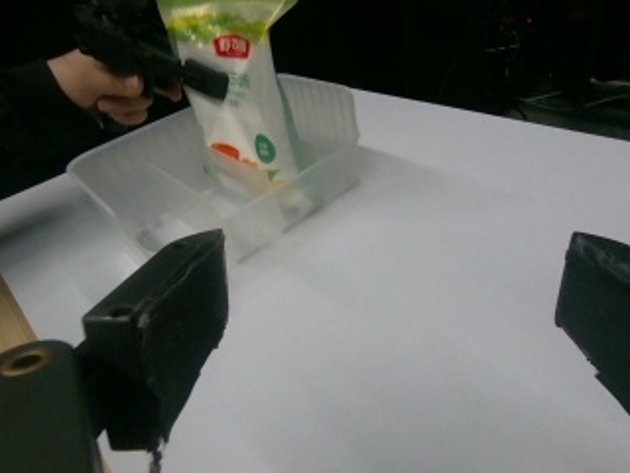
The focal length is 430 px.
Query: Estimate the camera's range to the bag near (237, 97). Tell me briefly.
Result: Along the camera's viewing axis, the bag near (237, 97) is 0.377 m out.
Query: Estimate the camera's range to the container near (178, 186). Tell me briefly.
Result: Along the camera's viewing axis, the container near (178, 186) is 0.385 m out.
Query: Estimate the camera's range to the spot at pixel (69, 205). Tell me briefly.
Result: Along the camera's viewing axis, the spot at pixel (69, 205) is 0.523 m out.
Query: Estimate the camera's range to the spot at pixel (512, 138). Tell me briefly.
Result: Along the camera's viewing axis, the spot at pixel (512, 138) is 0.455 m out.
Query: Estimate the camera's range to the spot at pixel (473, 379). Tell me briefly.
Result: Along the camera's viewing axis, the spot at pixel (473, 379) is 0.250 m out.
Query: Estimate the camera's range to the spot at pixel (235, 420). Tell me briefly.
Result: Along the camera's viewing axis, the spot at pixel (235, 420) is 0.263 m out.
